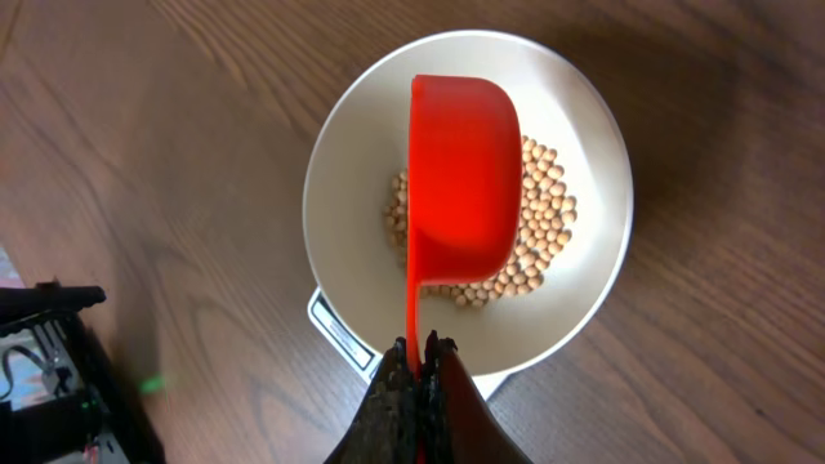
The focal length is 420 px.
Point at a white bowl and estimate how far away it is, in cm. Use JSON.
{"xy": [508, 334], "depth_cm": 21.4}
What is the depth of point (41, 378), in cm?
49.7
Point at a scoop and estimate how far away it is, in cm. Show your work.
Pixel: (465, 137)
Opposite edges: (408, 226), (516, 229)
Size in pixels = √((516 − 408)² + (229 − 226)²) = 108 px
Physical size ≈ 2.5 cm
Depth = focal length × physical size ÷ size in pixels = 420 × 2.5 ÷ 108 = 9.7 cm
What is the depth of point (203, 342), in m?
0.42
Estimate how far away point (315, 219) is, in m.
0.24
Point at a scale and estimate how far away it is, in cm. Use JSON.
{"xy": [316, 309], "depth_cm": 33.9}
